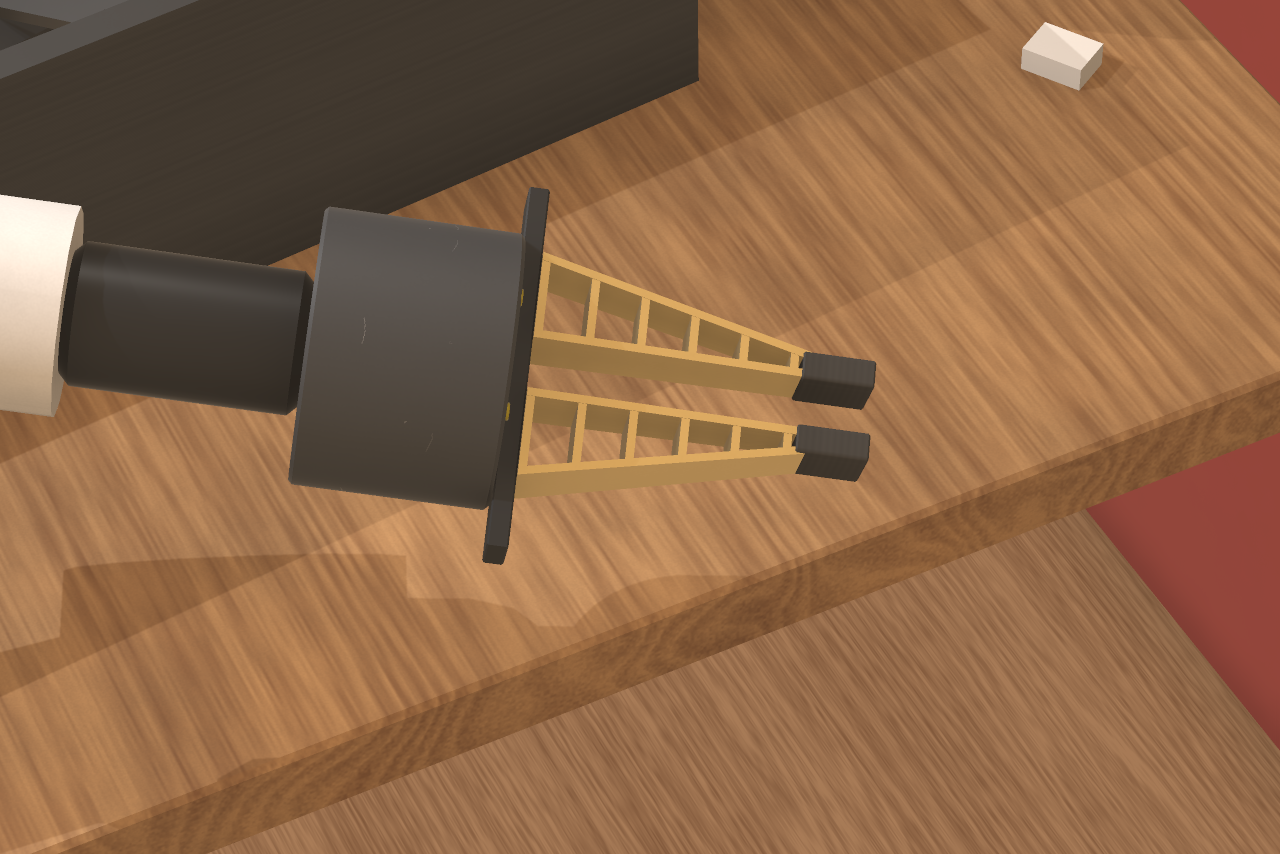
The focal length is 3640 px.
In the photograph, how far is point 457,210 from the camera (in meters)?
1.248

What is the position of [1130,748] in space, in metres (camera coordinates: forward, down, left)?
(1.885, 0.167, -0.254)

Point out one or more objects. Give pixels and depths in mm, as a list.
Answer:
- block (1062, 56): 1284 mm

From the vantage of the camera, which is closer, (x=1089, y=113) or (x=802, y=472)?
(x=802, y=472)

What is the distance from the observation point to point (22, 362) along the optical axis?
0.980m

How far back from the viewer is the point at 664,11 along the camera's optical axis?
1261mm

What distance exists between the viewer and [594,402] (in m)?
1.005

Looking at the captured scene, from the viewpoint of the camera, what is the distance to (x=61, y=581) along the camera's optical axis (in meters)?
1.132

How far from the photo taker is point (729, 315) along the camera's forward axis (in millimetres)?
1209

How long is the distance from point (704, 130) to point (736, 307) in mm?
90

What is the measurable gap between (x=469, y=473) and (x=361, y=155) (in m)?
0.261

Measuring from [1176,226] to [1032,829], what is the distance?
673 millimetres

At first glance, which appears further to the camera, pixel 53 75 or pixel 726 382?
pixel 53 75

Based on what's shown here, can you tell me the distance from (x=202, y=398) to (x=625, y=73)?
0.315 m

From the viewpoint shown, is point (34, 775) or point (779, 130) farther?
point (779, 130)

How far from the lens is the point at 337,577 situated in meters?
1.130

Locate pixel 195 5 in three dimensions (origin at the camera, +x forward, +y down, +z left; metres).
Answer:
(1.141, -0.132, 0.140)

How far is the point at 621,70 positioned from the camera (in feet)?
4.160
